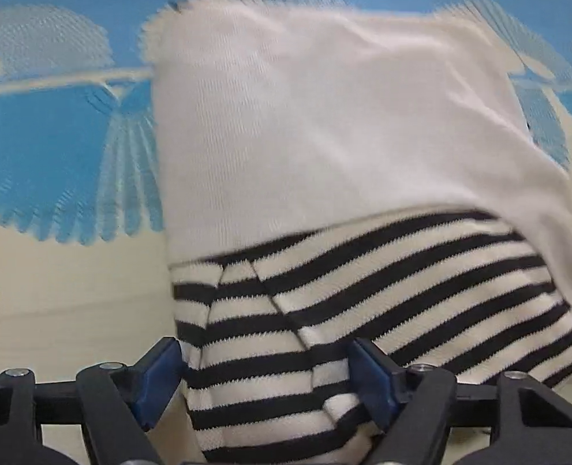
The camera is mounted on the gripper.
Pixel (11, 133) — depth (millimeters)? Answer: 291 mm.
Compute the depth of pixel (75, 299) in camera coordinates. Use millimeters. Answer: 234 mm.
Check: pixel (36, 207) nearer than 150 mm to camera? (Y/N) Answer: N.
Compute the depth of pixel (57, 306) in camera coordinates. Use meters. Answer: 0.229 m.
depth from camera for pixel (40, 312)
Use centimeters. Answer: 22.4 cm.
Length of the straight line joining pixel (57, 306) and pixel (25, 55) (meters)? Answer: 0.272 m.
